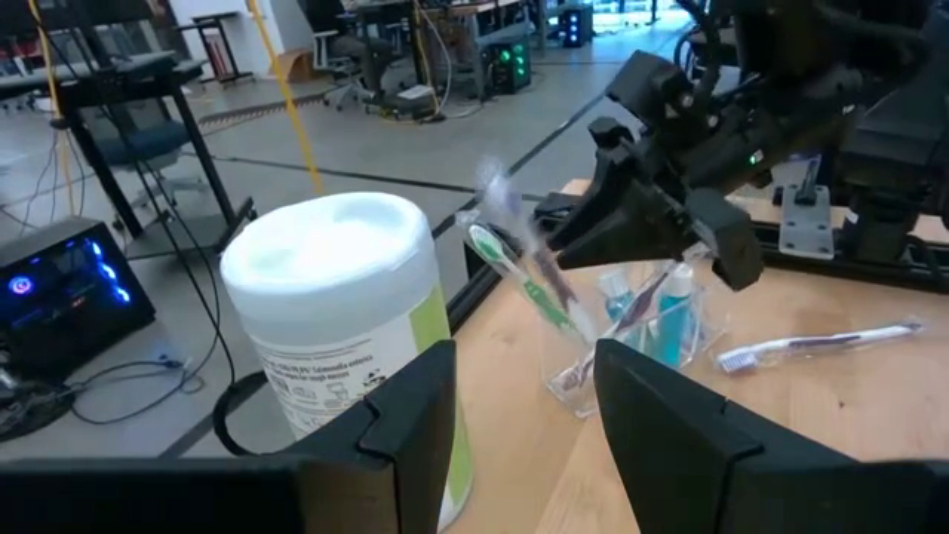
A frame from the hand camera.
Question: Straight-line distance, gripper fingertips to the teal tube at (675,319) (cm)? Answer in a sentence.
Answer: The gap from the gripper tips to the teal tube at (675,319) is around 32.4 centimeters.

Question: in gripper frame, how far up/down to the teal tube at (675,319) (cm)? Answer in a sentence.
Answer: The TCP, moving up or down in the gripper's frame to center on the teal tube at (675,319), needs to go 11.7 centimeters down.

